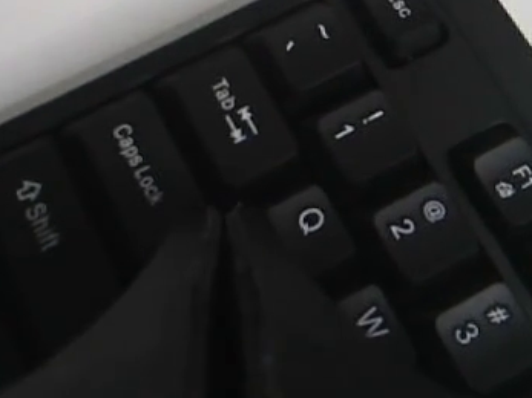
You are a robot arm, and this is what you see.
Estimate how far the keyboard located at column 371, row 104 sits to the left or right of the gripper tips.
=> right by 1.1 in
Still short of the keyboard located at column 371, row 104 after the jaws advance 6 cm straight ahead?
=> no
